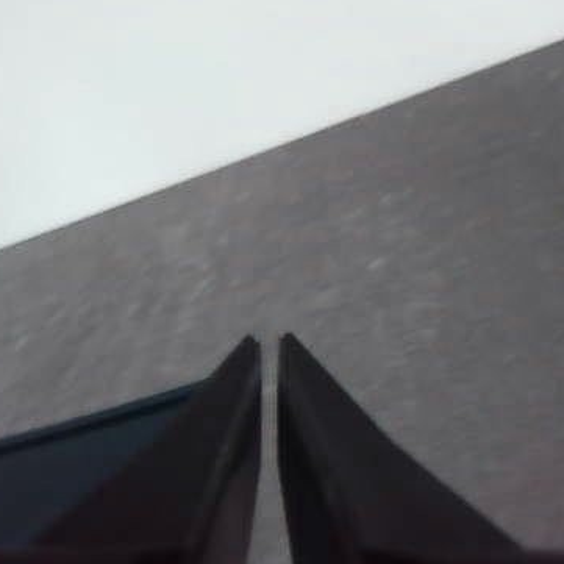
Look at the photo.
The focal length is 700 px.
Which way to the black tray at (17, 489) from the tool tip, left or right?
A: right B: left
-> B
How far forward is the black tray at (17, 489), measured from the fingertips along where the gripper points?
A: 45.9cm B: 152.2cm C: 25.2cm D: 83.6cm
-> C
In the wrist-mounted camera's frame, is an up or a down shift needed to point at the black tray at (17, 489)?
A: up B: down
-> B
